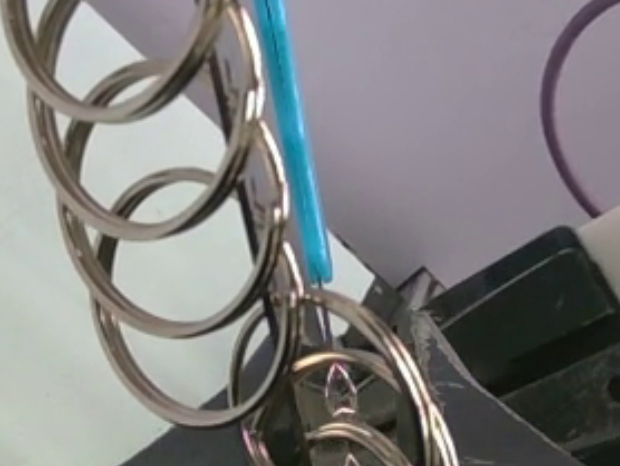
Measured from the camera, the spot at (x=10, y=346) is 49.8 cm away.
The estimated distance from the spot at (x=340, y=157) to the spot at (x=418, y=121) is 8.8 cm.
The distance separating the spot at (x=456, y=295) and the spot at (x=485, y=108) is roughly 57.5 cm.
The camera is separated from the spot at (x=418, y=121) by 82.8 cm.
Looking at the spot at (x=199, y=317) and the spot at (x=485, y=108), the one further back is the spot at (x=485, y=108).
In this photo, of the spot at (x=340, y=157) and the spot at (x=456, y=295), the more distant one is the spot at (x=340, y=157).
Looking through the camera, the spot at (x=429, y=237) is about 87.0 cm away.
